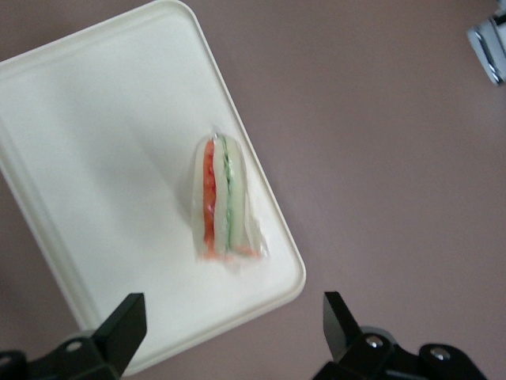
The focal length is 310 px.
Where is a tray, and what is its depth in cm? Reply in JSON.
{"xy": [103, 134], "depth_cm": 35.4}
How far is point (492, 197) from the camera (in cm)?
39.8
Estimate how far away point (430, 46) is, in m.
0.38
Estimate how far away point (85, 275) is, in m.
0.36
